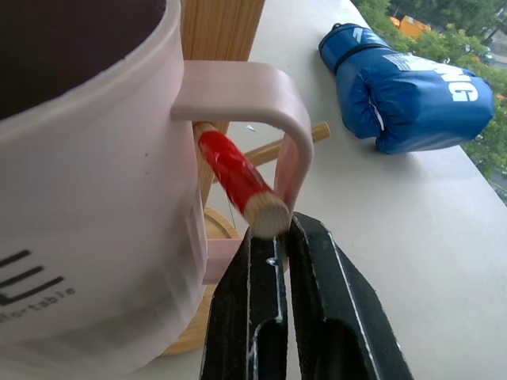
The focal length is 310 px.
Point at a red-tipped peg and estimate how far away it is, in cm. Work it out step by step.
Position in the image: (236, 175)
Opposite edges: (205, 129), (279, 233)
Size in pixels = sqrt((279 - 205)**2 + (233 - 129)**2) = 128 px
Physical size ~ 3.3 cm
Distance from the camera = focal length * physical size / size in pixels = 310 * 3.3 / 128 = 8.0 cm
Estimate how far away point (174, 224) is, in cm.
8.1
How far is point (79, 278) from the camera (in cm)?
6.8
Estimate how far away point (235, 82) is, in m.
0.069
